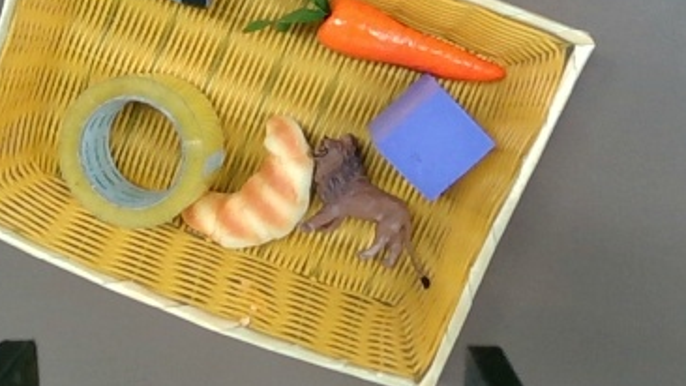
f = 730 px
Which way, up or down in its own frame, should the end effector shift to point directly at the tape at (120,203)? down
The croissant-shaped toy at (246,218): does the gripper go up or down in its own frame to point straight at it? down
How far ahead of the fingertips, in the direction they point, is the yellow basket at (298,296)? 39.1 centimeters
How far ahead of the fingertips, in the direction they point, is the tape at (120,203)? 36.3 centimeters
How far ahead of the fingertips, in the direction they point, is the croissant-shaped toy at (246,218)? 37.6 centimeters
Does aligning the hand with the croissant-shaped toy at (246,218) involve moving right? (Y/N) N
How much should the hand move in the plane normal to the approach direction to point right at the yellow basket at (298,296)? 0.9 centimeters to the right, 14.2 centimeters down
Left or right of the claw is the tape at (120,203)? left
